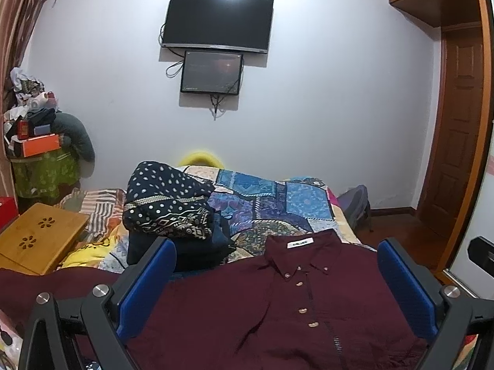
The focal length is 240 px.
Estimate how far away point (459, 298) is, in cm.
6.1
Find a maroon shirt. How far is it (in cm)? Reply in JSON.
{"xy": [259, 340], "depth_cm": 26.7}
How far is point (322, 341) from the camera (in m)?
0.240
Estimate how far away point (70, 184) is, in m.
1.251
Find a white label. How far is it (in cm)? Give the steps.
Position in the image: (305, 241)
Edge pixels: (287, 246), (313, 240)
Size in the image = √((313 − 287)² + (246 − 240)²) = 27 px
True size ≈ 6.7 cm
Distance = focal length × true size / size in the image = 240 × 6.7 / 27 = 59.6 cm
